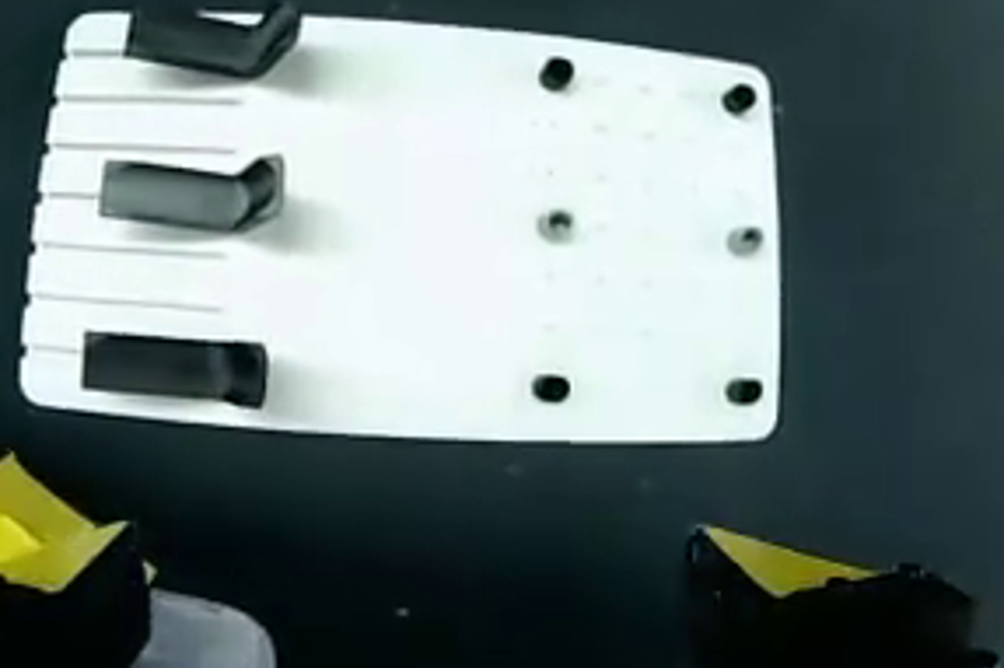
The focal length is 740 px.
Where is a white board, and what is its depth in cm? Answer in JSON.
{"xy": [414, 288], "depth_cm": 26.8}
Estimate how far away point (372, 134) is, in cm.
27.5
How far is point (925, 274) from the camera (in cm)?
29.5
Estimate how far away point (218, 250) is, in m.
0.27
